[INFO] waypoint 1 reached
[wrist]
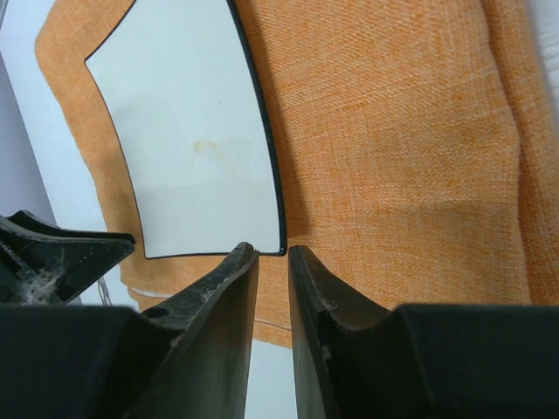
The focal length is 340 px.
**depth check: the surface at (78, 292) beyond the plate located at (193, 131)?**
Yep

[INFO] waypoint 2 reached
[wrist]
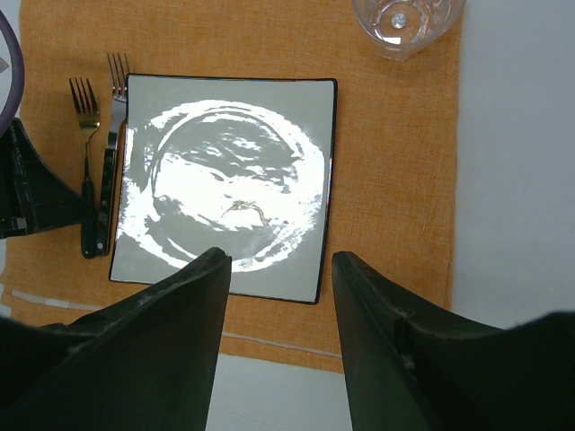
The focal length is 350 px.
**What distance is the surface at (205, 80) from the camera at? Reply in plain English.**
It's 357 mm away.

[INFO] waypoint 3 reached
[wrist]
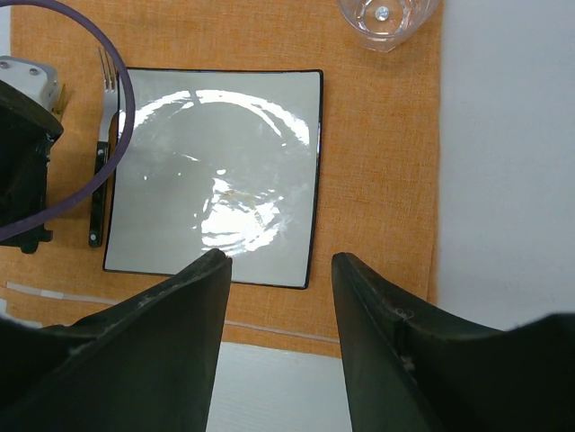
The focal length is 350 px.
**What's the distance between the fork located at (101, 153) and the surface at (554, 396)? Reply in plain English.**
They're about 420 mm apart.

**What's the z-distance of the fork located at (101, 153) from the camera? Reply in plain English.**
379 mm.

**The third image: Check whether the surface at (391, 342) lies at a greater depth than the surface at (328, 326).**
Nope

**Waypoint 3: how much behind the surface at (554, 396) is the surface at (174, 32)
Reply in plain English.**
I'd say 341 mm.

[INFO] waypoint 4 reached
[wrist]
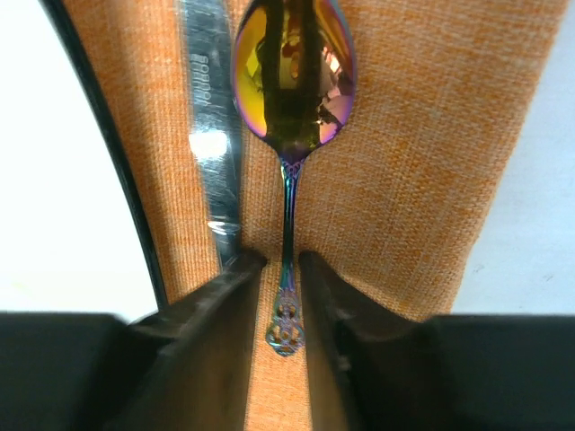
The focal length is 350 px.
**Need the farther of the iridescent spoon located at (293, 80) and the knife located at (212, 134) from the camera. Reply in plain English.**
I'd go with the knife.

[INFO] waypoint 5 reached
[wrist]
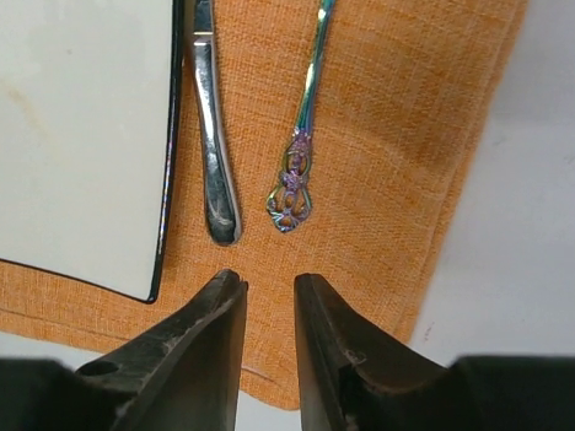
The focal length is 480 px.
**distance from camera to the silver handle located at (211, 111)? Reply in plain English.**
Depth: 202 mm.

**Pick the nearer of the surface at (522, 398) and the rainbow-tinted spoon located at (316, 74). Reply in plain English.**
I'd say the surface at (522, 398).

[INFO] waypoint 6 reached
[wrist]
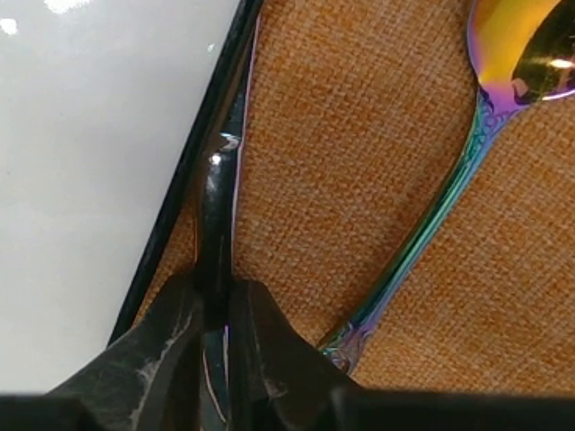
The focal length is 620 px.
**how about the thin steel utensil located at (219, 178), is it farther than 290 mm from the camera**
Nope

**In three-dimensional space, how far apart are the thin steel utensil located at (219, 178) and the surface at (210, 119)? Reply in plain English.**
~13 mm

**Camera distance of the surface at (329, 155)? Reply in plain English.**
Looks like 131 mm.

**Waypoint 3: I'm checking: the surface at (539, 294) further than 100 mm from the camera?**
Yep

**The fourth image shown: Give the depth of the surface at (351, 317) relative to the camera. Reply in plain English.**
The depth is 76 mm.

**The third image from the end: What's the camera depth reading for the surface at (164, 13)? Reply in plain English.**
I'd say 96 mm.

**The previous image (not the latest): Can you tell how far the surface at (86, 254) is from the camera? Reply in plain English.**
240 mm or so.

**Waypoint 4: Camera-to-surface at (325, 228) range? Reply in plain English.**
Estimated at 135 mm.

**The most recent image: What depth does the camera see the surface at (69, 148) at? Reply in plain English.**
About 123 mm.

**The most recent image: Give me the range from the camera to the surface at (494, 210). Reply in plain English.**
139 mm, roughly.

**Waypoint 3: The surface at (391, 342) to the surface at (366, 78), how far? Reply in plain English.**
roughly 334 mm

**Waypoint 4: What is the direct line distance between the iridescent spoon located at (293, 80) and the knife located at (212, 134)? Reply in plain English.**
Looks like 38 mm.

